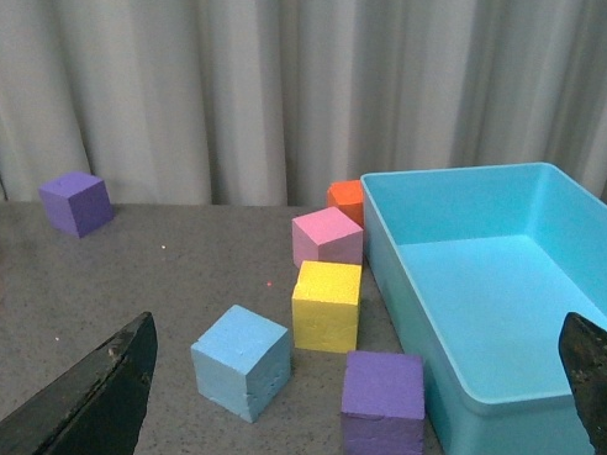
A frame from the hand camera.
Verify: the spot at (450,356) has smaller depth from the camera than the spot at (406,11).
Yes.
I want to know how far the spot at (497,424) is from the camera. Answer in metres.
0.314 m.
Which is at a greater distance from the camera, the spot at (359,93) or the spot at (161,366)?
The spot at (359,93).
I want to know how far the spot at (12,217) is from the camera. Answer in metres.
0.687 m.
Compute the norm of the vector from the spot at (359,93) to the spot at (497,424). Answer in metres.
0.445 m.
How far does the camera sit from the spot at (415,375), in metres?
0.365 m.
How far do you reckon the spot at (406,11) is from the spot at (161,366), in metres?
0.505 m.
